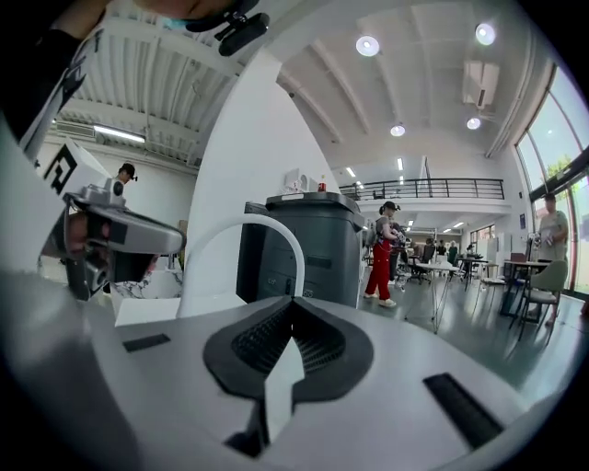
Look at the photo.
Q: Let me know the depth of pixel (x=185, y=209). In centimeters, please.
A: 316.7 cm
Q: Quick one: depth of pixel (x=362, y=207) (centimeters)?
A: 533.7 cm
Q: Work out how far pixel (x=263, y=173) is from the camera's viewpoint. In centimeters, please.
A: 162.6 cm
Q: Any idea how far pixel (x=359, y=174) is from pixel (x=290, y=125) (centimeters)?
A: 457.6 cm
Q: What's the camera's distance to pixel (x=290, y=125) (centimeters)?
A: 204.0 cm
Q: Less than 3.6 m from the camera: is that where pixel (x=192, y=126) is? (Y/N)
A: Y
